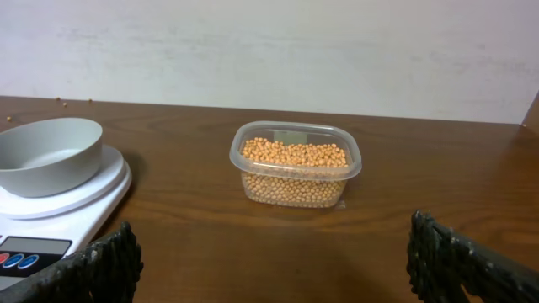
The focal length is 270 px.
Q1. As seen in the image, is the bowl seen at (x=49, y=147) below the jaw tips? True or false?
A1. False.

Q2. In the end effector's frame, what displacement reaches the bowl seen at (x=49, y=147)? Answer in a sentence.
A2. It's 28.4 cm to the left, 7.2 cm down and 24.7 cm forward.

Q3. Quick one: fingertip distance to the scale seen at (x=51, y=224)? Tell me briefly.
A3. roughly 29.7 cm

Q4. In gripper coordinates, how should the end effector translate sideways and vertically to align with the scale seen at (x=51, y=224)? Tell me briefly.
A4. Move 22.6 cm to the left and 11.7 cm down.

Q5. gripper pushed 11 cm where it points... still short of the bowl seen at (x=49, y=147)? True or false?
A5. true

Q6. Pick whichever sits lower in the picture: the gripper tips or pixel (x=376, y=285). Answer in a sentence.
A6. In the picture, pixel (x=376, y=285) appears lower than the gripper tips.

